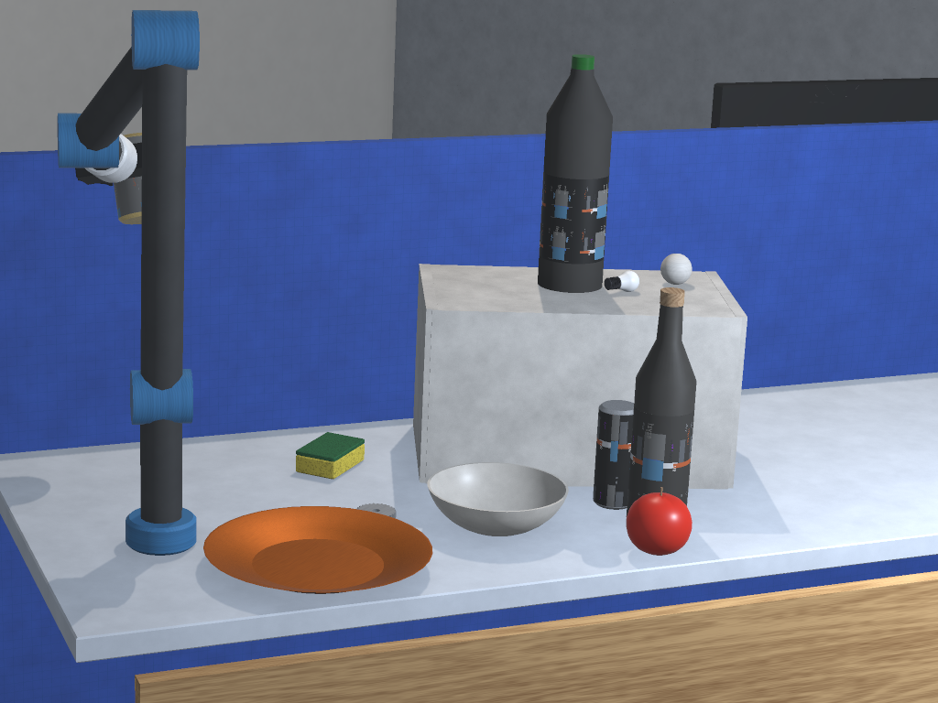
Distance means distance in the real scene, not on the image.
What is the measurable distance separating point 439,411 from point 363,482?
139 mm

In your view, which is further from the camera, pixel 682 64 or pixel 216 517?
pixel 682 64

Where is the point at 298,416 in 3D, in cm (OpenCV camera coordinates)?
(-25.0, 9.6, 304.9)

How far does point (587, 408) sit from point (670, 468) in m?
0.175

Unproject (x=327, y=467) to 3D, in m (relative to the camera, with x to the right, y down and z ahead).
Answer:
(-0.186, 0.152, 2.742)

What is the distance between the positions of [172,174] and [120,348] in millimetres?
642

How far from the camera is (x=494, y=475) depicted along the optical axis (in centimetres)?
267.9

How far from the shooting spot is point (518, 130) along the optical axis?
650.1 centimetres

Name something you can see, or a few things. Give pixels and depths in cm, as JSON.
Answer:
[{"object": "bottle", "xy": [663, 409], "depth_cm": 257.8}, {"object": "sponge", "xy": [330, 455], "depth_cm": 274.4}]

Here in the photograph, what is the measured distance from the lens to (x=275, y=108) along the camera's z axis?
646.4 centimetres

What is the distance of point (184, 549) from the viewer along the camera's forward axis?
2.481 meters

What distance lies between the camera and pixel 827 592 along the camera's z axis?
7.189 ft

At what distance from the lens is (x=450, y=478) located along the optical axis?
8.707 ft

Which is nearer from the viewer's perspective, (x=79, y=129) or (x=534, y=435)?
(x=79, y=129)

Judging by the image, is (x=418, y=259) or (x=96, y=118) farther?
(x=418, y=259)

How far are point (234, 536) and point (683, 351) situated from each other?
596mm

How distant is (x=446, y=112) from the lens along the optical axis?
21.960 ft

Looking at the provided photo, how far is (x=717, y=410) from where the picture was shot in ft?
8.995
